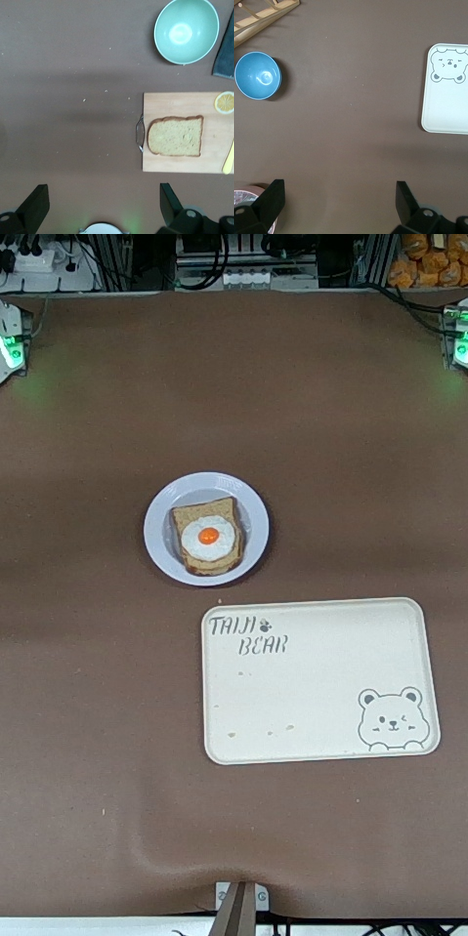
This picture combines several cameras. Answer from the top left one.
[INFO] the plain tan slice seen at (175, 135) distance to camera: 50.8 centimeters.
[INFO] depth to pixel (192, 130): 49.9 centimeters.
[INFO] pixel (144, 99) camera range: 49.3 centimeters.
[INFO] pixel (179, 53) depth value: 43.8 centimeters.
[INFO] pixel (4, 35) depth from viewpoint: 48.3 centimeters.
[INFO] pixel (108, 167) distance to camera: 58.4 centimeters.
[INFO] additional distance pixel (125, 33) beyond pixel (175, 202): 33.9 centimeters.
